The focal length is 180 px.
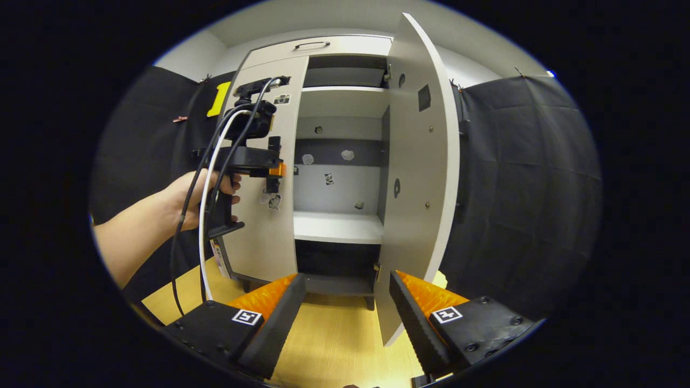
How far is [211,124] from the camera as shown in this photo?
29.68 inches

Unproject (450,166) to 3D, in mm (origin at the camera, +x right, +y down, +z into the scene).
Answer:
(100, -34, 141)

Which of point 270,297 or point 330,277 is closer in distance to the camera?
point 270,297

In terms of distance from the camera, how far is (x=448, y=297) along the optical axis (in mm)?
80

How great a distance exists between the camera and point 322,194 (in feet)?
2.26

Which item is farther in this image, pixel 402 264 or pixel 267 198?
pixel 267 198

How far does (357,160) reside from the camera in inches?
25.99

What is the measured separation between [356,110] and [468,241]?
982 millimetres

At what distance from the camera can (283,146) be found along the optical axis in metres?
0.36

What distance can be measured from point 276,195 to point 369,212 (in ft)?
1.34

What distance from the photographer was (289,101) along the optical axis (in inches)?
13.53

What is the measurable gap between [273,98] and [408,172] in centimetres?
38.1

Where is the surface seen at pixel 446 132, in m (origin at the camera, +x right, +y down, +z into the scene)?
(0.099, -0.073, 0.137)

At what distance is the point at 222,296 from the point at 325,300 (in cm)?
41.0

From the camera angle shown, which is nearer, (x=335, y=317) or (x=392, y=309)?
(x=392, y=309)

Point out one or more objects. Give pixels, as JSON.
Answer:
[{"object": "yellow wood-grain floor", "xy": [335, 345]}]

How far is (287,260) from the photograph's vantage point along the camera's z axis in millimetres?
430

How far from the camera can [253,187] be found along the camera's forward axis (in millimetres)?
383
